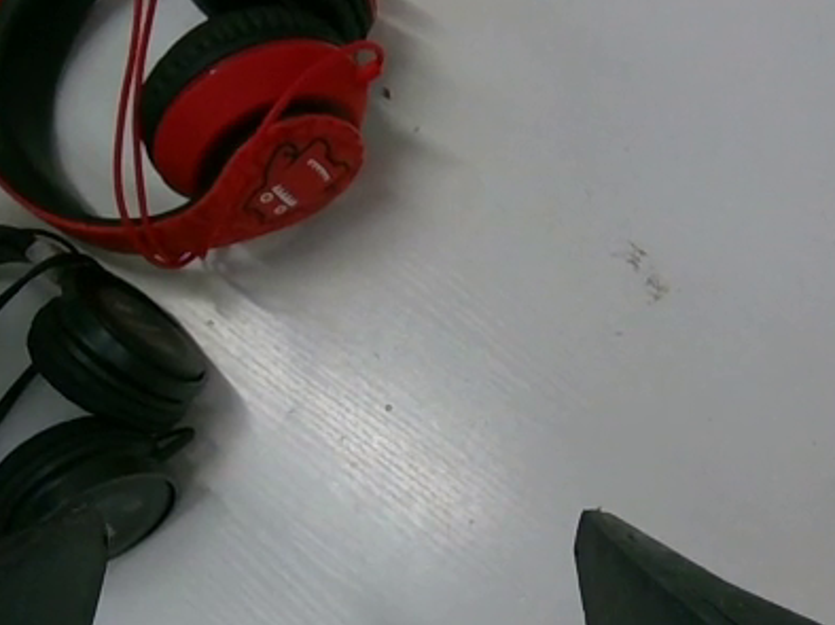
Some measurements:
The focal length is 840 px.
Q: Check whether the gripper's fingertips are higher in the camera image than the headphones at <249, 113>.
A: No.
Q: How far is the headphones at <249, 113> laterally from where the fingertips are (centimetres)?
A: 3.7 cm left to line up with the headphones at <249, 113>.
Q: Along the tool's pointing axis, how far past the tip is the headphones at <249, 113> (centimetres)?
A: I'd say 18.5 cm.
